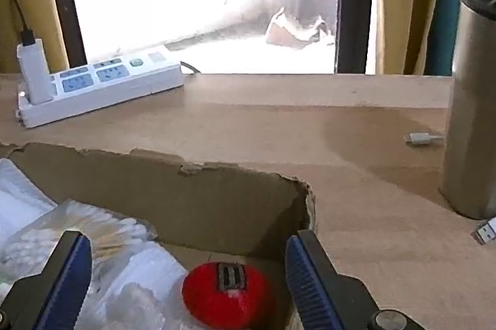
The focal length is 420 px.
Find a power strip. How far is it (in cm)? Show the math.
Pixel: (85, 89)
Opposite edges: (18, 107), (179, 62)
Span in the image = √((179 - 18)² + (107 - 62)²) = 167 px
Actual span ≈ 18.6 cm
Distance = focal length · actual span / span in the image = 420 · 18.6 / 167 = 46.8 cm
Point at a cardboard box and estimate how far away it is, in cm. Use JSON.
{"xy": [207, 212], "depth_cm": 25.7}
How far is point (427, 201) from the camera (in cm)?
28.3
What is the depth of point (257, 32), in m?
2.542
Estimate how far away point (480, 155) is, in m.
0.235
